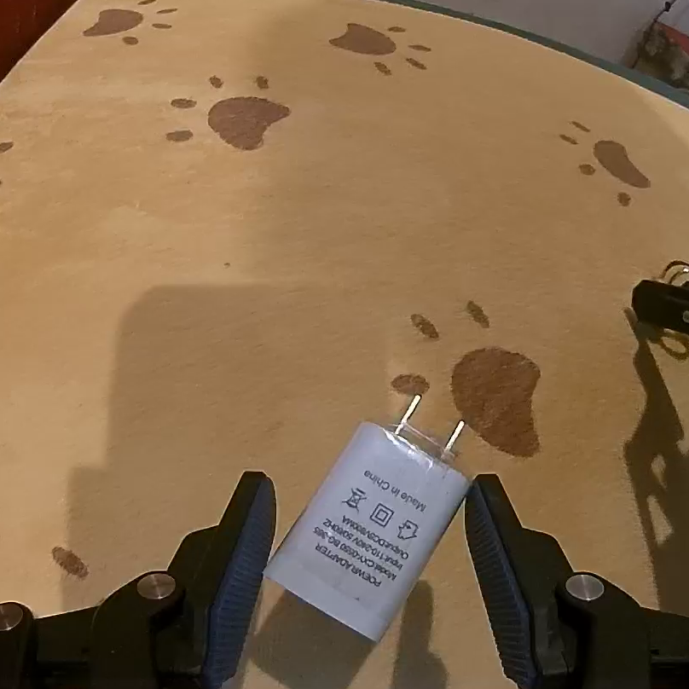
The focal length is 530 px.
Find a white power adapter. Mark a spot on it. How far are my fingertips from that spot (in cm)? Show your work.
Where the fingertips would meet: pixel (365, 489), depth ~ 13.1 cm
White power adapter: pixel (367, 531), depth ~ 10.8 cm
Forward = object depth - fingertip depth = 10.8 - 13.1 = -2.3 cm
Right of the fingertips ~ 0.0 cm
Down from the fingertips ~ 0.4 cm
Total distance = sqrt(forward**2 + right**2 + down**2) = sqrt((-2.3)**2 + 0.0**2 + 0.4**2) = 2.3 cm
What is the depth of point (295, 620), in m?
0.142
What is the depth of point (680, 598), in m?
0.166
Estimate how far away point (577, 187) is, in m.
0.262
